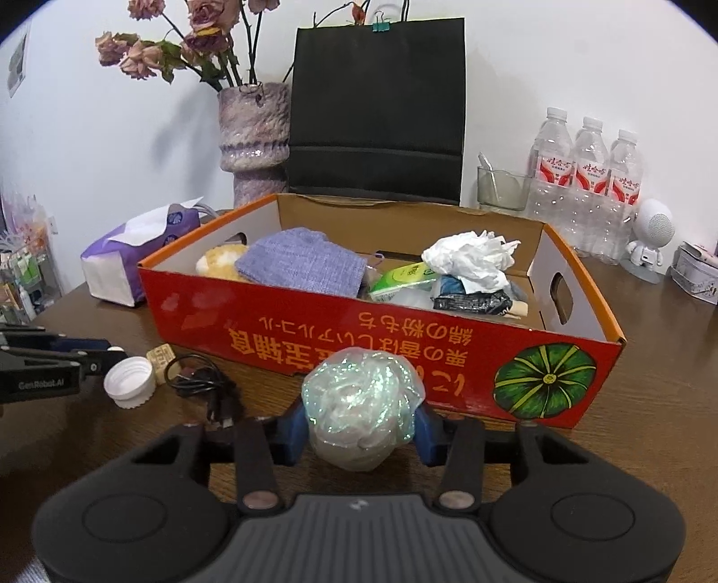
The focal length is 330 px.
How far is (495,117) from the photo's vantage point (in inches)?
16.83

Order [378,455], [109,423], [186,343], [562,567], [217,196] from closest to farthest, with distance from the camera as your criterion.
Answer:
[562,567] → [378,455] → [109,423] → [186,343] → [217,196]

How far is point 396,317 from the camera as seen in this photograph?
168 millimetres

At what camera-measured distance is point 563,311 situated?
0.776ft

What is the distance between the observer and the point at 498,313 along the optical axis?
0.198 meters

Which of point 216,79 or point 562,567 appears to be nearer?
point 562,567

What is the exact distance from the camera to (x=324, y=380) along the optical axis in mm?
133

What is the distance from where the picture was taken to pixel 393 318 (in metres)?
0.169

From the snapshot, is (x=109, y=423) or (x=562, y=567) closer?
(x=562, y=567)

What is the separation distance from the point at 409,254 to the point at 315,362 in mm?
230

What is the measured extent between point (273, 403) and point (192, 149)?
69.9 centimetres

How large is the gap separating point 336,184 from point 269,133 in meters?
0.147

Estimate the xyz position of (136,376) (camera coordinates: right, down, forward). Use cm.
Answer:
(-15.9, 3.7, 19.6)

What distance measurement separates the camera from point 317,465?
6.52 inches

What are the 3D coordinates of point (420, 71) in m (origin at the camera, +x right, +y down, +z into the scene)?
(0.079, -0.332, 0.341)

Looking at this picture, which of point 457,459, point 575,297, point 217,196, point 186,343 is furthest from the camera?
point 217,196

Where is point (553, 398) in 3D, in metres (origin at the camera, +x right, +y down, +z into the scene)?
(0.112, 0.044, 0.168)

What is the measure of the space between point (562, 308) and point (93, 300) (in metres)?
0.514

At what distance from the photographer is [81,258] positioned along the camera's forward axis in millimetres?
285

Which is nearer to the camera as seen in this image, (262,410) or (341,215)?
(262,410)

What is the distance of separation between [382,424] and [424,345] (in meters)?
0.065

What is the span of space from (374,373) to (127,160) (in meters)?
0.993

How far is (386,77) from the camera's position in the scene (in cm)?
36.2
